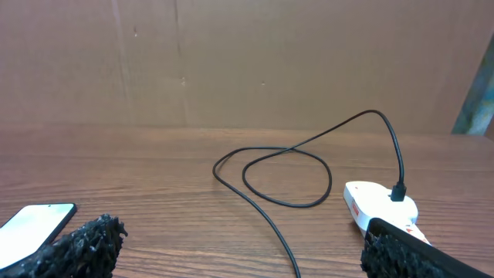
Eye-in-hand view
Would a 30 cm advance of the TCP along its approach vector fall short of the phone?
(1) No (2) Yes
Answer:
(1) No
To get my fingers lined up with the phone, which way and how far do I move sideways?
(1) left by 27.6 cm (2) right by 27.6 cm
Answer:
(1) left by 27.6 cm
